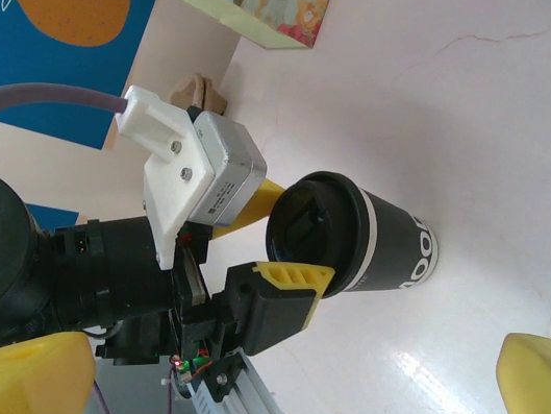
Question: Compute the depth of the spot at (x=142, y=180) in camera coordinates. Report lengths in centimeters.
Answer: 77

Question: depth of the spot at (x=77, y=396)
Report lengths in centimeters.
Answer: 9

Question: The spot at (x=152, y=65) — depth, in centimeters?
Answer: 68

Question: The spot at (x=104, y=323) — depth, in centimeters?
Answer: 21

